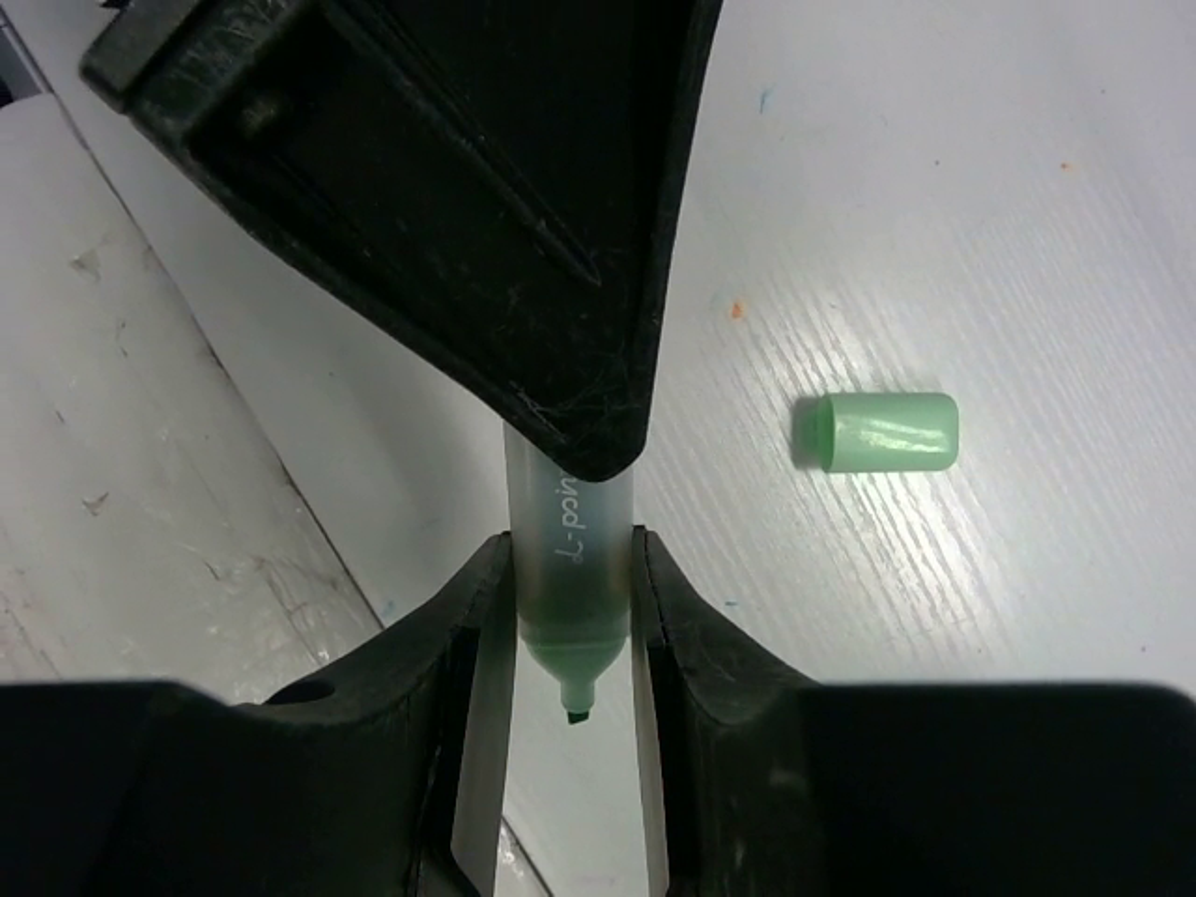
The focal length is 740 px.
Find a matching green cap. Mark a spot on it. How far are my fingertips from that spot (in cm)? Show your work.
Where the fingertips would meet: pixel (575, 550), depth ≈ 14.9 cm
Matching green cap: pixel (856, 430), depth ≈ 21.5 cm
Ahead = object depth - fingertip depth = 21.5 - 14.9 = 6.6 cm
Right of the fingertips ≈ 8.0 cm
Down from the fingertips ≈ -2.6 cm
Total distance = √(ahead² + right² + down²) = √(6.6² + 8.0² + (-2.6)²) = 10.7 cm
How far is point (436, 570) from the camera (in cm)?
22.3
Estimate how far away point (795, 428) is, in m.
0.23
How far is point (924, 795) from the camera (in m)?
0.03
